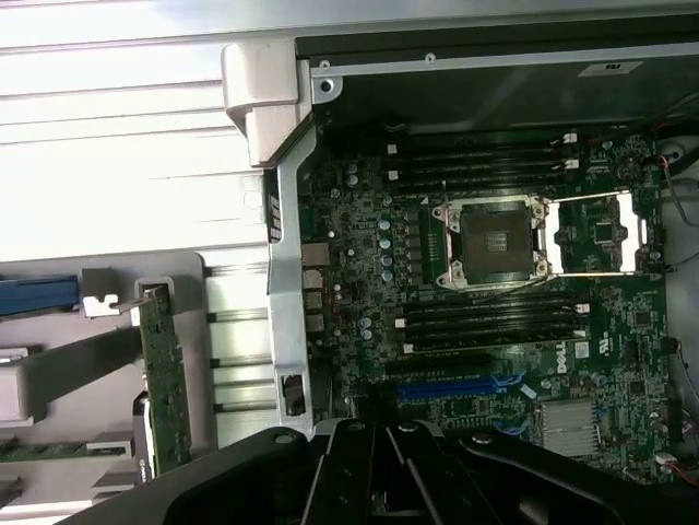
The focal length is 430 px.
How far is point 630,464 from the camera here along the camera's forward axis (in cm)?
36.1

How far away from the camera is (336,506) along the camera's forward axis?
0.07m

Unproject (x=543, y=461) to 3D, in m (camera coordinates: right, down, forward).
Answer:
(0.042, 0.042, 0.092)

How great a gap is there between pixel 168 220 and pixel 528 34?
0.30 meters

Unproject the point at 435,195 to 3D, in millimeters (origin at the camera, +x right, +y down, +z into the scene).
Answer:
(71, -59, 352)

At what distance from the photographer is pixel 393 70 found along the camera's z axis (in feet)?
0.67

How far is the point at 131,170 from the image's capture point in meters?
0.37

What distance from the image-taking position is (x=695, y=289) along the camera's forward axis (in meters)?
0.37

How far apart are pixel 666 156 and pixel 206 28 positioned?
15.46 inches

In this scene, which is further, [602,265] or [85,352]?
[602,265]

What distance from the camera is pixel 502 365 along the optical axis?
35.7cm

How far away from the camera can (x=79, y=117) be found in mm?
365

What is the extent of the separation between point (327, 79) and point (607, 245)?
28.3 centimetres

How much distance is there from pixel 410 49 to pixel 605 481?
0.19 meters

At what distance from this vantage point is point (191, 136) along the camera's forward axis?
0.37m

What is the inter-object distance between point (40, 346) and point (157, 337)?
5.52 inches

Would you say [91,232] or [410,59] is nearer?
[410,59]

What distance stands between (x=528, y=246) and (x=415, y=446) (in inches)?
11.41

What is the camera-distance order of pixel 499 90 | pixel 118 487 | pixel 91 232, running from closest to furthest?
pixel 499 90 < pixel 118 487 < pixel 91 232

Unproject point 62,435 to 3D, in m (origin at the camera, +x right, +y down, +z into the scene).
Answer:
(-0.245, 0.144, 0.365)

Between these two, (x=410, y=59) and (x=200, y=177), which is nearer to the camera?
(x=410, y=59)

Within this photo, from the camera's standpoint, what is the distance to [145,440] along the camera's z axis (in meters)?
0.29

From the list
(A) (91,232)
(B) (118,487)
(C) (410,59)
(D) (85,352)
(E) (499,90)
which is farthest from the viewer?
(A) (91,232)
